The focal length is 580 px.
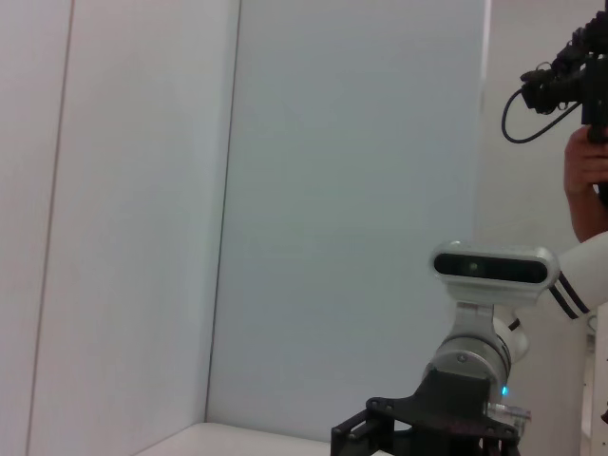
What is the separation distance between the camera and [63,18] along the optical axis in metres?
0.564

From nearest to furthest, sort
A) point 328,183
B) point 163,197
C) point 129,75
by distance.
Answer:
point 129,75, point 163,197, point 328,183

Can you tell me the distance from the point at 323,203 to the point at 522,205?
2.956ft

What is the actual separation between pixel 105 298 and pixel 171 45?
1.104ft

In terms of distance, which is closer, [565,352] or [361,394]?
[361,394]

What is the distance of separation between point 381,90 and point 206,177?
290mm

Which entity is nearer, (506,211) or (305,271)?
(305,271)

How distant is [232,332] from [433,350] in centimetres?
30.9

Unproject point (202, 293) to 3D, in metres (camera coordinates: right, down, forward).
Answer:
(-0.145, 0.095, 0.883)

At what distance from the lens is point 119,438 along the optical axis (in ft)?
2.300

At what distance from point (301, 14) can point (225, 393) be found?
23.80 inches

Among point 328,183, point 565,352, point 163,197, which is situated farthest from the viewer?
point 565,352

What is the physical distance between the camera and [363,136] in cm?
86.3

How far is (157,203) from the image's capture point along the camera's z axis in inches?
29.16

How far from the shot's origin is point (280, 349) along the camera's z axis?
881 millimetres

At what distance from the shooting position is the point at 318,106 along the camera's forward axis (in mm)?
888

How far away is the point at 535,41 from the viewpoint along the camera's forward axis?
159.1 centimetres

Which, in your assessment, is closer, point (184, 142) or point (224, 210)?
point (184, 142)

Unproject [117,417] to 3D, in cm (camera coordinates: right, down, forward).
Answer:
(-21.4, 22.2, 69.3)

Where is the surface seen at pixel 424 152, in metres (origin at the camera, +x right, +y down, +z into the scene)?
(0.182, -0.113, 0.837)

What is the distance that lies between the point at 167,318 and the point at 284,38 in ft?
1.534

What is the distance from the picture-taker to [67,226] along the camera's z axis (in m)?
0.587

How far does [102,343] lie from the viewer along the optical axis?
654 mm
